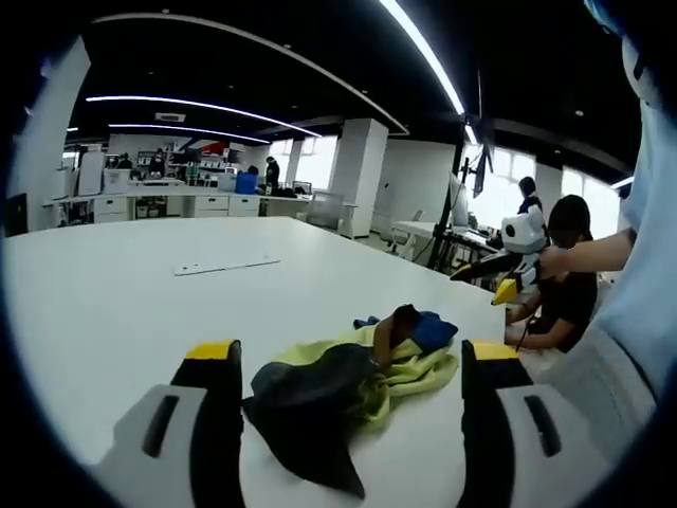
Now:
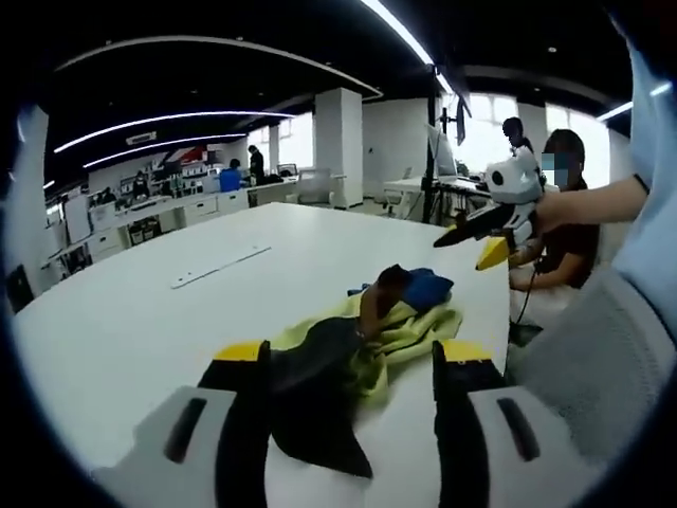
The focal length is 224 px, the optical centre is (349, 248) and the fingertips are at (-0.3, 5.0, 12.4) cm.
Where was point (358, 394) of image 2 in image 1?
[359, 418]
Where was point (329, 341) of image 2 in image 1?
[346, 365]
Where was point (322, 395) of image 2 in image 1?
[329, 414]
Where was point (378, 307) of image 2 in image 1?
[390, 341]
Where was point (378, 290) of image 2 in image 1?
[391, 325]
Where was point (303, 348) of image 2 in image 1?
[316, 367]
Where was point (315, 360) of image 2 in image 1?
[329, 380]
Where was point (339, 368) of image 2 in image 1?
[349, 392]
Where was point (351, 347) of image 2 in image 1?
[363, 374]
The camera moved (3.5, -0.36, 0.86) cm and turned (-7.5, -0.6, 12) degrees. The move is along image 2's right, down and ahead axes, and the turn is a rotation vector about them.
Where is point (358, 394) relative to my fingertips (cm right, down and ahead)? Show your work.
Same point in image 1: (359, 418)
Lens distortion: too large to triangulate
Depth ~ 18.3 cm
Right of the camera ~ 0.9 cm
Down from the camera ~ 14.1 cm
Offset = (right, down, depth) - fingertips = (0.9, 14.1, 18.3) - (-0.3, 5.0, 12.4) = (1.2, 9.1, 5.9) cm
Is that point where the fingertips would close? no
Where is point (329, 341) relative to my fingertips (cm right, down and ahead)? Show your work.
Same point in image 1: (346, 365)
Lens distortion: too large to triangulate
Depth ~ 18.3 cm
Right of the camera ~ -1.7 cm
Down from the camera ~ 8.1 cm
Offset = (right, down, depth) - fingertips = (-1.7, 8.1, 18.3) - (-0.3, 5.0, 12.4) = (-1.4, 3.1, 5.9) cm
Is that point where the fingertips would close? no
